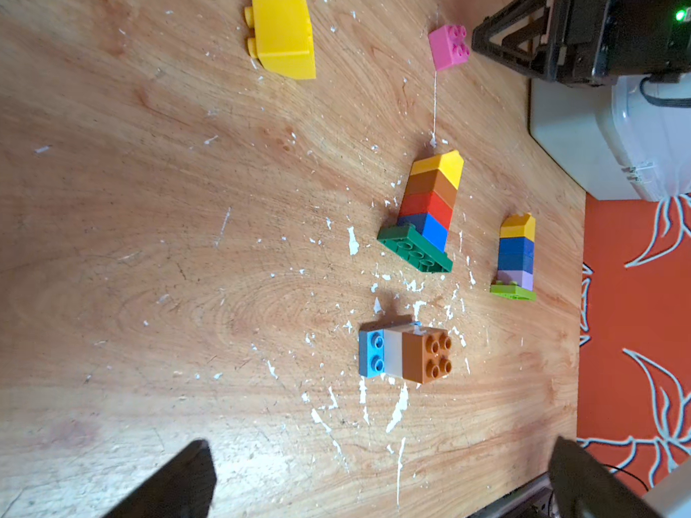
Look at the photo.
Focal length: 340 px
Q1. State how much farther from the camera the point at (536,331) is than the point at (107,16). (Unit: metres) Roughly is fine.
A1. Depth-wise, the point at (536,331) exceeds the point at (107,16) by 0.32 metres.

Q2. Give me the direct distance from the point at (318,456) to the point at (197,394). (Unit: metres) Roughly is fine.
A2. A straight line from the point at (318,456) to the point at (197,394) would be 0.09 metres long.

Q3. Tell me which of the point at (547,134) and the point at (323,218) sits nearer to the lens.
A3. Looking at the point at (547,134) and the point at (323,218), what sits nearer the lens is the point at (323,218).

Q4. So which is further, the point at (318,456) or the point at (177,53)?
A4. Comparing the point at (177,53) and the point at (318,456), the more distant object is the point at (318,456).

Q5. Along the viewing direction, how far away is the point at (197,394) (metres)? Roughly is fine.
A5. From the lens, the point at (197,394) is about 0.18 metres away.

